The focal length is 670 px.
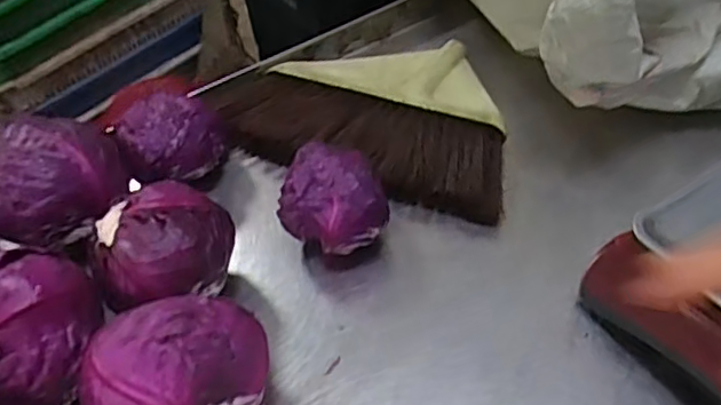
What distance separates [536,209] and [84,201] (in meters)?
0.41

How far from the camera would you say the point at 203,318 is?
43.7 cm

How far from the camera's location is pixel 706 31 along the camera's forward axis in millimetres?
602

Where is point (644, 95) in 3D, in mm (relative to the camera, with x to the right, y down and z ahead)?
(256, -96, 601)

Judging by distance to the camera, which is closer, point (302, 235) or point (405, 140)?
point (302, 235)

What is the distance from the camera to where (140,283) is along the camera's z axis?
49.5 cm

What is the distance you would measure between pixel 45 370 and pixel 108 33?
3.956 ft

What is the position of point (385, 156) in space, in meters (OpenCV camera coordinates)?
(0.023, -0.044, 0.631)

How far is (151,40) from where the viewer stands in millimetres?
1537

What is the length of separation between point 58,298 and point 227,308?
0.12 m

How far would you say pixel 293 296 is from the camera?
0.58 meters

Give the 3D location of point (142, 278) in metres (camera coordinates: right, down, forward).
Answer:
(-0.161, 0.056, 0.495)

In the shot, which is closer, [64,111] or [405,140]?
[405,140]

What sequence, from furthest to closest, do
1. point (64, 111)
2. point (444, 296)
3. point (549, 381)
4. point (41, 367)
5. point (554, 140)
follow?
point (64, 111), point (554, 140), point (444, 296), point (549, 381), point (41, 367)

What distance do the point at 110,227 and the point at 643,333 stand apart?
0.41m

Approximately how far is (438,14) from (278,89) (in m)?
0.24

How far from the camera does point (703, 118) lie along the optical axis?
0.68 meters

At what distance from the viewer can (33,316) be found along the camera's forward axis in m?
0.46

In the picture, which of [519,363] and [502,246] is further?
[502,246]

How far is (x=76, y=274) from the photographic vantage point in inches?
19.32

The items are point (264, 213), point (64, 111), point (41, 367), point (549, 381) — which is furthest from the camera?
point (64, 111)

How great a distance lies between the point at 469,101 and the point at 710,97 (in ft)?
0.73

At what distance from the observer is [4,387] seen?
451mm
